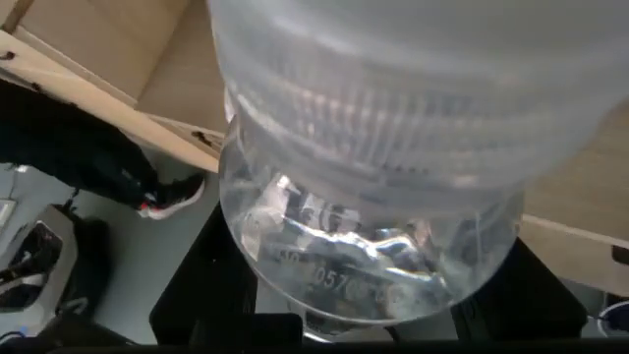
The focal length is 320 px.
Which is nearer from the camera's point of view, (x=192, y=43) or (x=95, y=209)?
(x=192, y=43)

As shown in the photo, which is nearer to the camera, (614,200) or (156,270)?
(614,200)

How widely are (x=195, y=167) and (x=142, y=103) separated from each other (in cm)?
78.1

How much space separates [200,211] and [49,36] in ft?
3.173

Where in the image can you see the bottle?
(373, 177)

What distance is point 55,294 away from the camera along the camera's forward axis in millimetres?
1320

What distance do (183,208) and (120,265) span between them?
417 millimetres

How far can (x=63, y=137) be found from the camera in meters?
1.173

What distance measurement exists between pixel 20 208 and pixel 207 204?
128.7 cm

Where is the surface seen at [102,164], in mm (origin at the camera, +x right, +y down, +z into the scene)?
(-850, -47, 1280)

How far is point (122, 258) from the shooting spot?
1.521 metres

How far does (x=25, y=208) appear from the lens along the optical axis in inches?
71.58

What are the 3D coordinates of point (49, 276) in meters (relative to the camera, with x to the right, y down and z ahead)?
(-1.133, 0.430, 1.359)

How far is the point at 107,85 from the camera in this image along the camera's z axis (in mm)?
690

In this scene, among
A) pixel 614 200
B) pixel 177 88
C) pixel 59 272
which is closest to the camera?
pixel 614 200

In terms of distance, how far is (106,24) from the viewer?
0.650 metres

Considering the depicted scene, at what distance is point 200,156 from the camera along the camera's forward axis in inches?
40.11

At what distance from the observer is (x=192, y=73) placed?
749mm
